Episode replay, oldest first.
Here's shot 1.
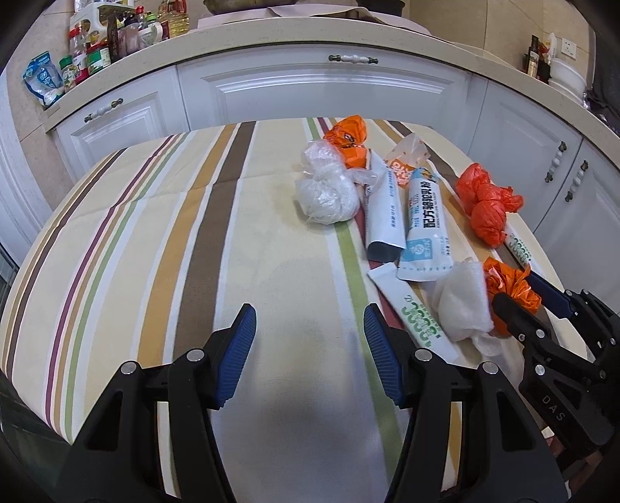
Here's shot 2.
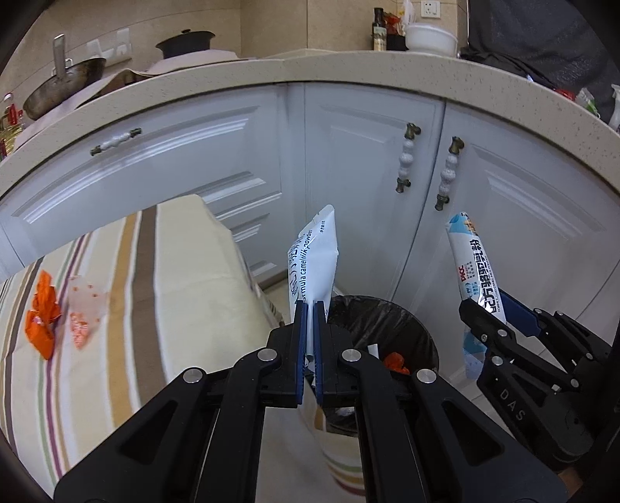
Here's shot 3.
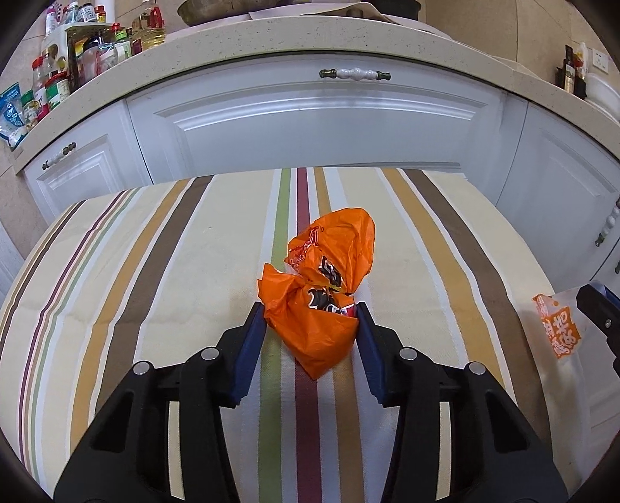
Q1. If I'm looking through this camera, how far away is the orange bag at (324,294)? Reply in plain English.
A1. It's roughly 4.4 in from the lens.

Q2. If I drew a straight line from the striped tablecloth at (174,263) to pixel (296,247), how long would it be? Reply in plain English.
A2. About 4.9 in.

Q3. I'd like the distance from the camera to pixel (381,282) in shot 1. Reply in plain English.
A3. I'd say 6.6 in.

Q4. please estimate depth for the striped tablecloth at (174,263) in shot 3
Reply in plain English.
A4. Its depth is about 7.3 in.

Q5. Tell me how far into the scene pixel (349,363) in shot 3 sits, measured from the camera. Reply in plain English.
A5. 4.9 in.

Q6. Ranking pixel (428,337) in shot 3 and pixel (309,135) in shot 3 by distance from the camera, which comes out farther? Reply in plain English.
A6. Farther: pixel (309,135) in shot 3

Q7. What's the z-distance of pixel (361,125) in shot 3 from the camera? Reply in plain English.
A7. 15.1 in or so.

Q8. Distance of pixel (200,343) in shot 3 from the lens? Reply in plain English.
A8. Roughly 5.3 in.

